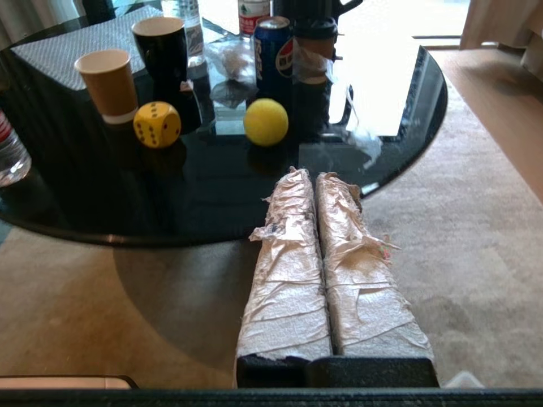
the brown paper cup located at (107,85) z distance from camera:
0.56 meters
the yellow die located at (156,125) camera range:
0.53 meters
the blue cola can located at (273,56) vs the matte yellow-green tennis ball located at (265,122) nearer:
the matte yellow-green tennis ball
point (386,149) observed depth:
0.54 meters
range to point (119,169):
0.52 meters
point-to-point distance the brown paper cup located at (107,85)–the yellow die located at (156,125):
0.11 meters
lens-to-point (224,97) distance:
0.66 meters
